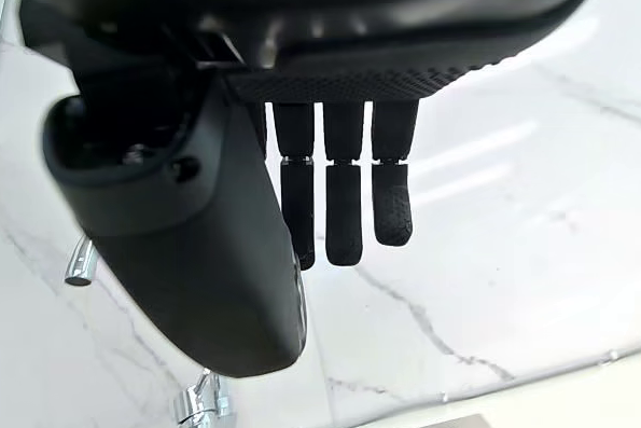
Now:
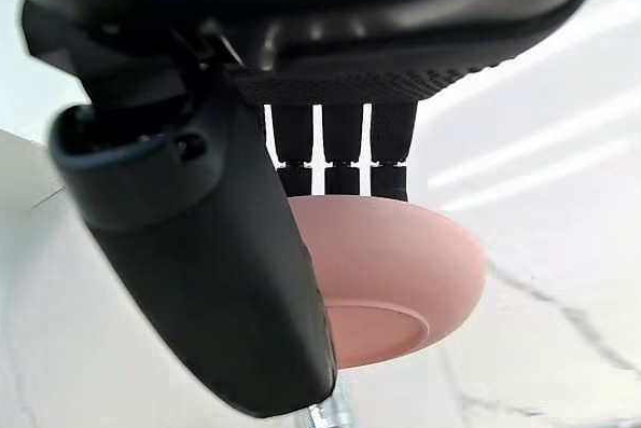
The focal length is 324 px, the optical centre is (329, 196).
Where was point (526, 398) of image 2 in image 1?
[376, 378]
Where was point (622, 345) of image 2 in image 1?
[448, 335]
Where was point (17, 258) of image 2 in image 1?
out of view
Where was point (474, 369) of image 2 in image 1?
[340, 356]
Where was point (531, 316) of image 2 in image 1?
[387, 312]
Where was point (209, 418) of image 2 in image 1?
[94, 413]
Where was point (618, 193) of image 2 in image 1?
[458, 217]
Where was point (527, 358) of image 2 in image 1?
[380, 346]
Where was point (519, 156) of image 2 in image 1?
hidden
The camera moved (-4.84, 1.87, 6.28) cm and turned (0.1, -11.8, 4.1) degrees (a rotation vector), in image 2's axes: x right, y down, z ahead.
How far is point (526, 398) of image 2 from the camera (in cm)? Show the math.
In image 1: (376, 378)
Lens distortion: small
Corrected for the turn = (376, 378) rotated by (-0.1, 11.8, -4.1) degrees = (461, 383)
Shift in x = 461 - 526 = -65 px
Pixels from centre = 461 - 329 = 132 px
Depth = (focal length * move right - pixels from centre * move ahead) / shift = (324 * (-4.84) - 132 * 6.28) / (-65) = (-1568.16 - 828.96) / (-65) = -2397.12 / (-65) = 36.9 cm
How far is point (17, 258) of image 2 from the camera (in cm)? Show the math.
In image 1: out of view, so can't triangulate
Estimated depth: about 92.0 cm
